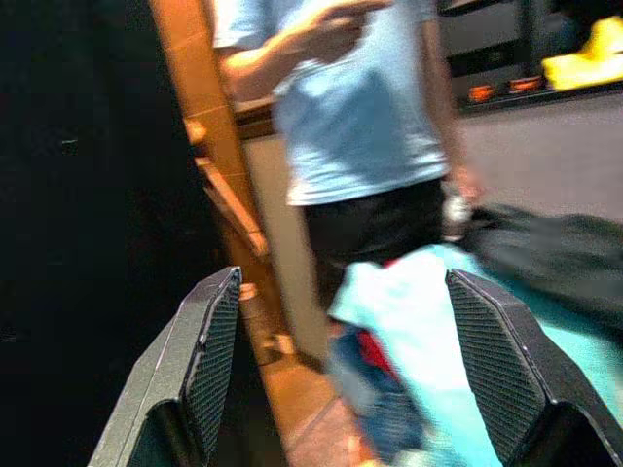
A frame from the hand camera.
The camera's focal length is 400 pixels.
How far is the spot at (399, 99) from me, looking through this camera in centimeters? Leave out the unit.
68

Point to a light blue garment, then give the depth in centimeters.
(410, 311), 35 centimeters

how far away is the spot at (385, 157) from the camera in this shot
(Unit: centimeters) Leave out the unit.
70

